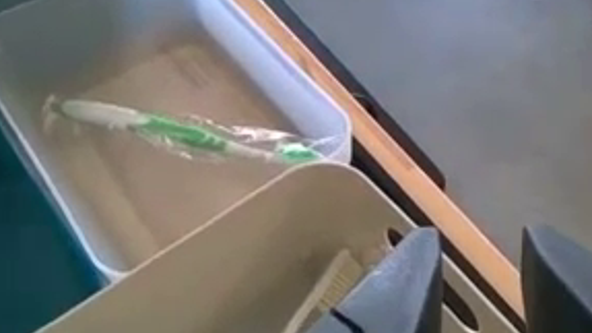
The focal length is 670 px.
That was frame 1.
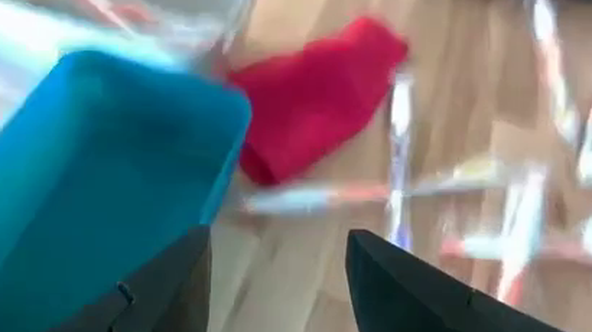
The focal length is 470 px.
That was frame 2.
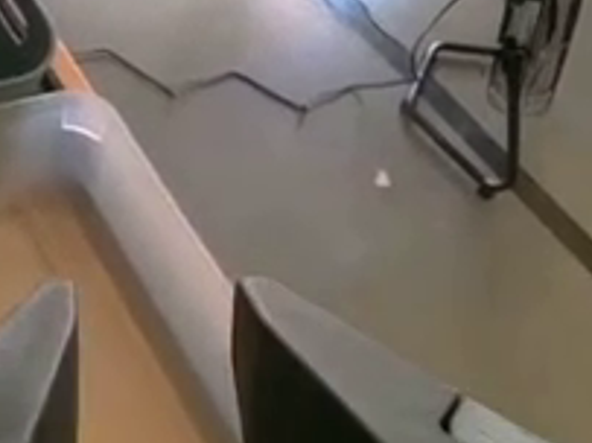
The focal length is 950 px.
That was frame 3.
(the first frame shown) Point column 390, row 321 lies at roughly 0.070 m from the camera.
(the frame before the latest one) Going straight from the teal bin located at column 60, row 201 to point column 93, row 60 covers 0.095 m.
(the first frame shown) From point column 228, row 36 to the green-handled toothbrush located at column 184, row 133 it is 0.066 m.
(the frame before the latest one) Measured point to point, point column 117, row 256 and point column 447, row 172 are 0.233 m apart.
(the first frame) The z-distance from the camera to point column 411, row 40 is 1.640 m.
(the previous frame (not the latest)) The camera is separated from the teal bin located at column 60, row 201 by 0.291 m.
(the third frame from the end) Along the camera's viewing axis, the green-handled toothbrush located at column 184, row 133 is 0.380 m out.
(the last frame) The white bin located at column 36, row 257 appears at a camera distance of 0.416 m.
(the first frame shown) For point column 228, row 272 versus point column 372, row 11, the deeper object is point column 372, row 11.
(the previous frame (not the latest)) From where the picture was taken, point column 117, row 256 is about 0.277 m away.
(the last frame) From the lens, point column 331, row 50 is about 2.150 m away.
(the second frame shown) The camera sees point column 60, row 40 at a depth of 0.279 m.
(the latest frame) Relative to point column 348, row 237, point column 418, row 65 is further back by 0.441 m.
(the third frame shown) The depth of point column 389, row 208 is 1.857 m.
